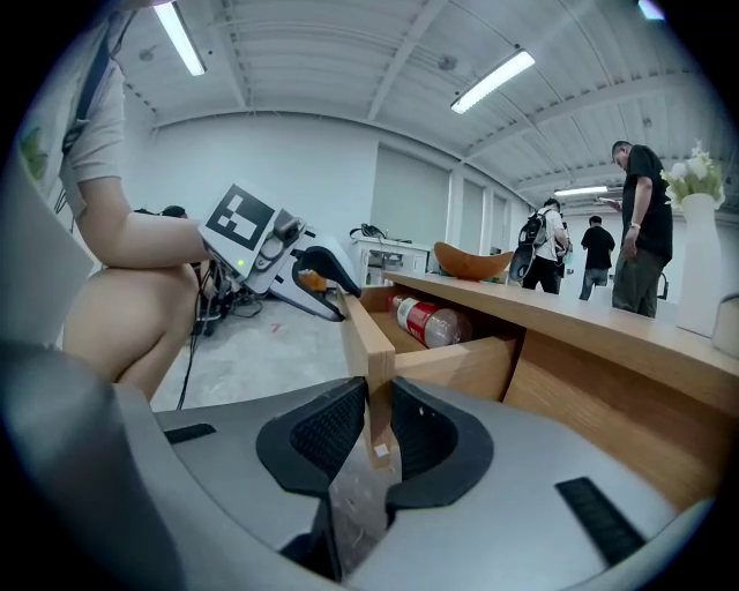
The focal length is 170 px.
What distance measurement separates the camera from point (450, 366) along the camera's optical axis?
11.3 centimetres

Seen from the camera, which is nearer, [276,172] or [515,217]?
[276,172]

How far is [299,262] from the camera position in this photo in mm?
211

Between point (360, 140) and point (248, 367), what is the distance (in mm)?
3100

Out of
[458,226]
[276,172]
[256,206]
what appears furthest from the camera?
[458,226]

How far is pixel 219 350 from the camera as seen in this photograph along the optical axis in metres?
0.68

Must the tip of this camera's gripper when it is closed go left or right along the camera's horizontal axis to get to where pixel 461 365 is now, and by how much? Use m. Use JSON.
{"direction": "right", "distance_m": 0.067}

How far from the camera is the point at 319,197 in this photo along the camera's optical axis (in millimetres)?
2205

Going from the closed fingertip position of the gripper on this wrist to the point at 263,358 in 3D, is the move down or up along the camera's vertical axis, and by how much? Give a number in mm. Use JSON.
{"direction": "down", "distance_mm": 246}

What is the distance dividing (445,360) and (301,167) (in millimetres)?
2886

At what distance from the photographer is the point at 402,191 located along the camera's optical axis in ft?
8.69

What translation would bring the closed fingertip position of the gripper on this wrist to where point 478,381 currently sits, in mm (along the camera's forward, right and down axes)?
(15, 88, 18)

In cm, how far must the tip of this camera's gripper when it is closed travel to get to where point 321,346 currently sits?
87.6

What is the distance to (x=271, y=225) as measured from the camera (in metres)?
0.16

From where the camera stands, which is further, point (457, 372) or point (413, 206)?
point (413, 206)

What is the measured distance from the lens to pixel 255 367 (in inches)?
24.60

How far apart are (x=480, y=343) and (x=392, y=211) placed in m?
2.90

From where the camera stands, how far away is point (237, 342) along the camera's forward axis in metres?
0.79

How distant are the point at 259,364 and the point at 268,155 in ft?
9.14

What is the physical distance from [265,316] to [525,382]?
1.51 meters

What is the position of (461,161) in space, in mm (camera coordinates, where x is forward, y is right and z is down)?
(2631, 1566, -2519)

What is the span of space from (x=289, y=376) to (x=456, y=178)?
3.85 metres

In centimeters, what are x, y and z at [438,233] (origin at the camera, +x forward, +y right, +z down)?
(301.9, 110.4, -111.8)

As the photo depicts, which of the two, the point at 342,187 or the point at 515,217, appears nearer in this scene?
the point at 342,187

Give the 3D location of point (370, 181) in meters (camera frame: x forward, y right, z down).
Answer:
(2.346, -0.119, -1.689)

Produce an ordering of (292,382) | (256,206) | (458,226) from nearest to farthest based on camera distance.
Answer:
(256,206), (292,382), (458,226)

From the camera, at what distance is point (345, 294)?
0.24 meters
